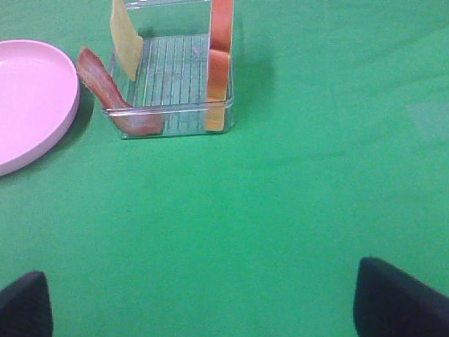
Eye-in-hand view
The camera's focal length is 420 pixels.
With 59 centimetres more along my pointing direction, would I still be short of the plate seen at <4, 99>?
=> nope
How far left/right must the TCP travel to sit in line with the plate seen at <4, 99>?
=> Probably 211 millimetres to the left.
